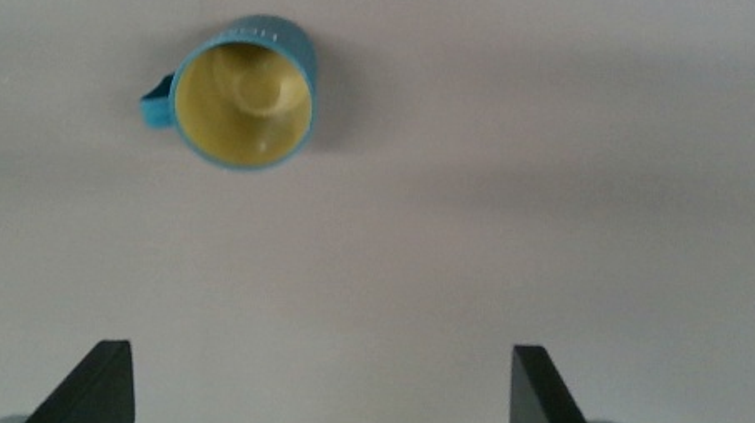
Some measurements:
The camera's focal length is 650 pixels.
Check: the cup near (239, 97) lies to the left of the end effector?
Options: No | Yes
Yes
I'm trying to aim at the handle near (157, 114) — tell me the sideways and up/down shift.
Options: left by 11cm, up by 4cm | left by 11cm, down by 4cm | right by 11cm, down by 4cm | right by 11cm, up by 4cm
left by 11cm, up by 4cm
Along the viewing direction, how far away is the handle near (157, 114)?
Options: 38cm | 97cm | 61cm
38cm
Along the approach axis only, how far from the fingertips to the cup near (239, 97)?
Options: 31cm | 8cm | 19cm | 12cm
31cm
